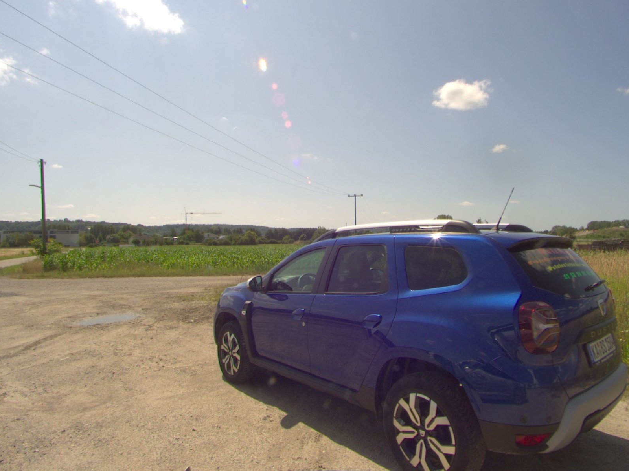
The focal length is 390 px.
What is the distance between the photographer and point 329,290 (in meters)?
3.35

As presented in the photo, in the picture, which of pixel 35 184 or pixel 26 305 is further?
pixel 35 184

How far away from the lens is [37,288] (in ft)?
44.4

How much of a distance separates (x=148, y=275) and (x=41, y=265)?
936 cm

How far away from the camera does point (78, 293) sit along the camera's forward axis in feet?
39.8

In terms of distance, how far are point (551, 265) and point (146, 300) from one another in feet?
33.9

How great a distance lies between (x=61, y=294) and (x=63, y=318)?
4193mm

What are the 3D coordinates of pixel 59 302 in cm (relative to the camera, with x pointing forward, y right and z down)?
(1035, -666, 168)

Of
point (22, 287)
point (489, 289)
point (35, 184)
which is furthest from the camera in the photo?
point (35, 184)

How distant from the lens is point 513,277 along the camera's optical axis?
2.19 metres

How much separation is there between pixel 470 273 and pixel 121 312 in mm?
8733

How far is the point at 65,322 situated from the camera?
7897mm

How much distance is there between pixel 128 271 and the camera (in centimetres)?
1784

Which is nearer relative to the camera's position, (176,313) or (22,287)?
(176,313)

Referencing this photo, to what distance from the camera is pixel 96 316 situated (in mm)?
8560

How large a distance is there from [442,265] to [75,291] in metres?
13.4

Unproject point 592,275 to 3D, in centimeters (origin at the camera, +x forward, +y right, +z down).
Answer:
(250, 186, 25)

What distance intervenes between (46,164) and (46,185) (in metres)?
1.71

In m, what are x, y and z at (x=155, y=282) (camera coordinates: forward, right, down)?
(14.97, -6.05, 1.73)

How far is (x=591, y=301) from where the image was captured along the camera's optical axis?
7.47 feet

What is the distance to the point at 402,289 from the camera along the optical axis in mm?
2675

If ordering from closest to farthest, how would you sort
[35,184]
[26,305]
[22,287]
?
[26,305], [22,287], [35,184]

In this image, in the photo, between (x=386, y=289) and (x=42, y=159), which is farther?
(x=42, y=159)
